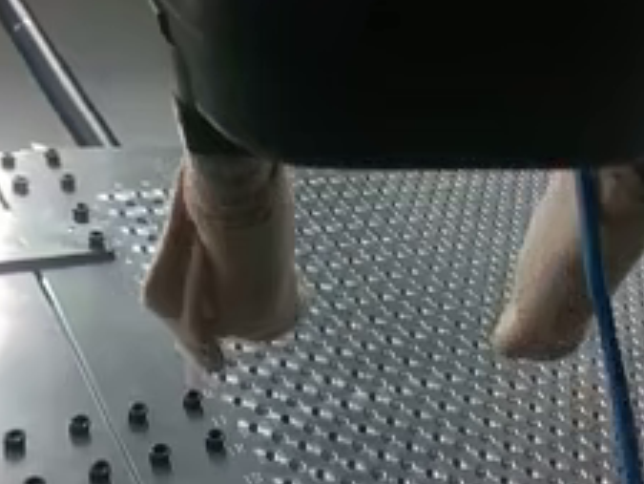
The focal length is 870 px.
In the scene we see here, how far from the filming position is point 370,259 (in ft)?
2.06

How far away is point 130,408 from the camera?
45.0 centimetres

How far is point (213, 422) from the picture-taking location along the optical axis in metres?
0.46

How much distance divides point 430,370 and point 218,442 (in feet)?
0.51

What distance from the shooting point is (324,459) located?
465 millimetres

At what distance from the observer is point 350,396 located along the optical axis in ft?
1.66

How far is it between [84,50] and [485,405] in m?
1.83

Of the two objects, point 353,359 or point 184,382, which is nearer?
point 184,382

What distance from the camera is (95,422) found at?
442mm

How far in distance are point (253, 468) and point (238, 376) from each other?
64mm

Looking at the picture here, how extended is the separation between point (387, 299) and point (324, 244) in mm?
65

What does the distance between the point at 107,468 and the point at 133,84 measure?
1735 mm

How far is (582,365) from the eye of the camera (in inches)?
23.28

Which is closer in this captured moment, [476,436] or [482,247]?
[476,436]

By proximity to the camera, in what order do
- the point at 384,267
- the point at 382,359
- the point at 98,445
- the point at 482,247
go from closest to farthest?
the point at 98,445, the point at 382,359, the point at 384,267, the point at 482,247

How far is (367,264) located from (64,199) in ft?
0.69

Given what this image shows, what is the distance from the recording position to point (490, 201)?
749 mm

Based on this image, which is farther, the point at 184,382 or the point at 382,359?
the point at 382,359

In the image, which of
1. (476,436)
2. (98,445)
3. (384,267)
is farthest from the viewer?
(384,267)

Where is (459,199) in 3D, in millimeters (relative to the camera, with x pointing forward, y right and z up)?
(737, 117, 37)

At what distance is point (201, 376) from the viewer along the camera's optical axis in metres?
0.49

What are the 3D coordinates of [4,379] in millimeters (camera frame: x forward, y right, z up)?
(449, -161, -70)

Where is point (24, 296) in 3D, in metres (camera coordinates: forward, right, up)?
(0.503, -0.169, -0.031)
